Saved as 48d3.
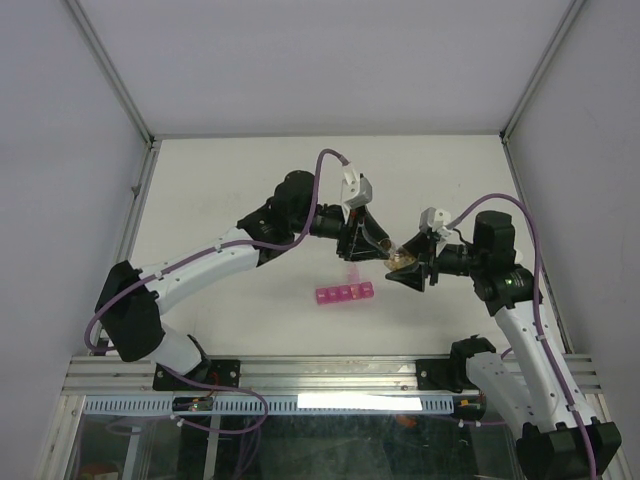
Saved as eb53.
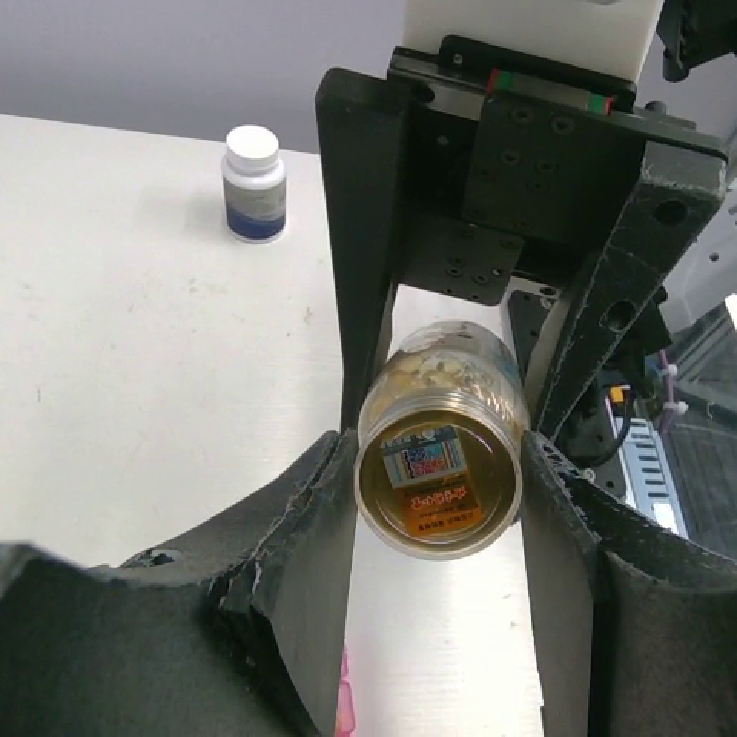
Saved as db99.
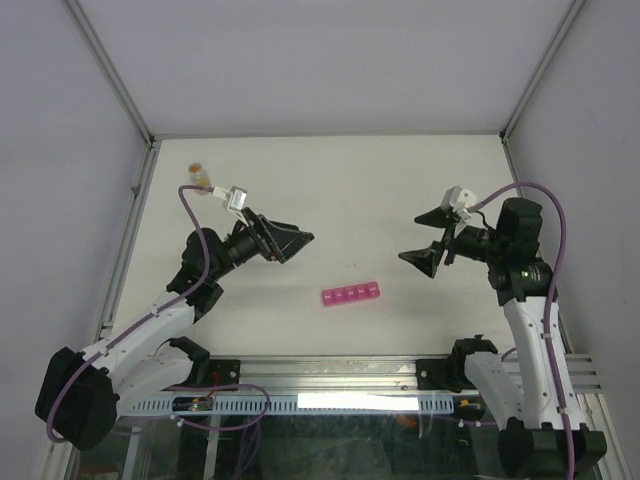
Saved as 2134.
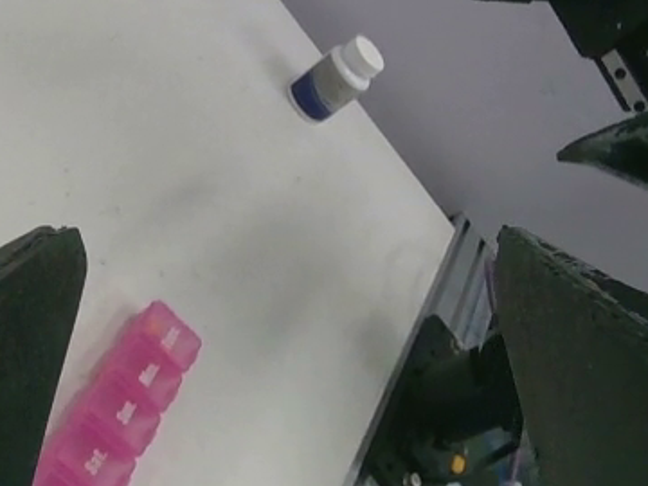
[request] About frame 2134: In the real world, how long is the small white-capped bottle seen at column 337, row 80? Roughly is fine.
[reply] 10 centimetres.
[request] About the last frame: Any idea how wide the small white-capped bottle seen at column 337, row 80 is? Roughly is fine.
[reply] 5 centimetres.
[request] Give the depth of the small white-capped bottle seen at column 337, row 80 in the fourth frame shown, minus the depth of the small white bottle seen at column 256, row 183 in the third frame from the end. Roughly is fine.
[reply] 19 centimetres.
